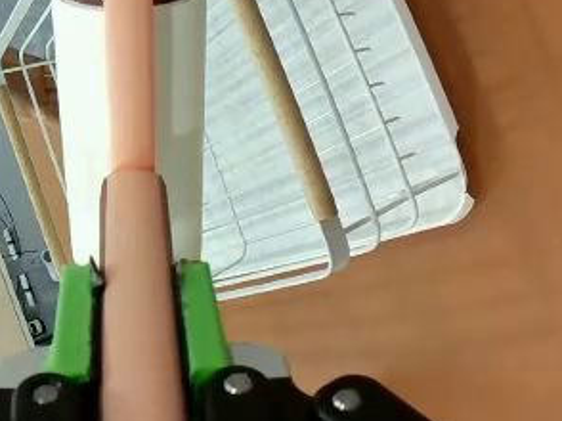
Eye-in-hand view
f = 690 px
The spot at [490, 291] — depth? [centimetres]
48.3 cm.
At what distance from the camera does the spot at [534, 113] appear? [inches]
16.4 in.
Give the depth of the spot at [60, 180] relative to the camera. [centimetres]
68.9 cm.
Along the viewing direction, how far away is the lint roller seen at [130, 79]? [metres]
0.158 m.
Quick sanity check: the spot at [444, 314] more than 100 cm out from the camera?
No.
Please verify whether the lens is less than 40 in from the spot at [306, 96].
Yes.
